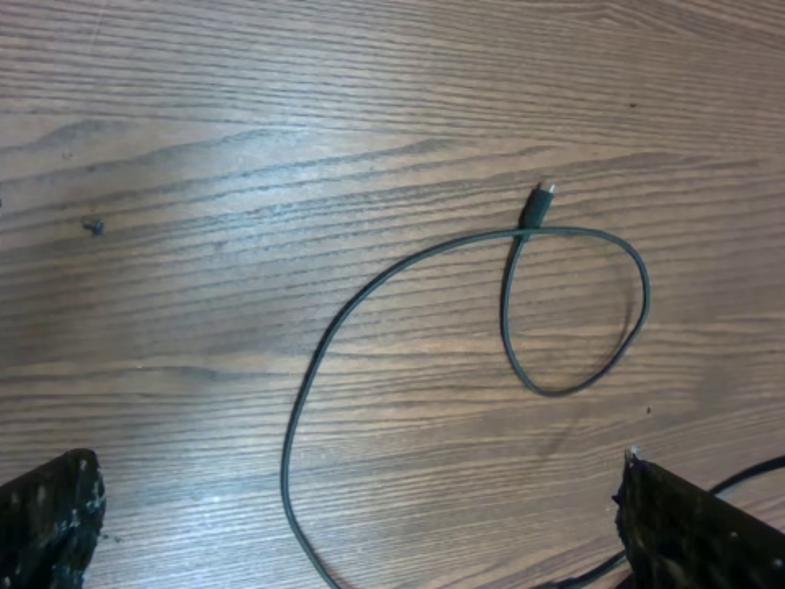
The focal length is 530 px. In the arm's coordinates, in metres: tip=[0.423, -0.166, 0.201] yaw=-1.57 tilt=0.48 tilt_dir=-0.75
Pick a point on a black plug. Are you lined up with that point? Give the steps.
Black plug: at (540, 197)
Spot straight below the gripper: (240, 314)
Error right in the image ~ 0.185 m
Error up in the image ~ 0.068 m
Image right, in the arm's axes = (cos(yaw), sin(yaw)) = (cos(-1.57), sin(-1.57)) = (0.001, -1.000)
Image up, in the arm's axes = (-sin(yaw), cos(yaw)) = (1.000, 0.001)
Move = error right * image right + error up * image up = 0.185 * (0.001, -1.000) + 0.068 * (1.000, 0.001) = (0.068, -0.185) m
New position = tip + move = (0.423, -0.166) + (0.068, -0.185) = (0.491, -0.351) m
Distance to move = sqrt(0.068**2 + (-0.185)**2) = 0.197 m
Lined up (within 0.02 m)? 0.197 >= 0.02, so no
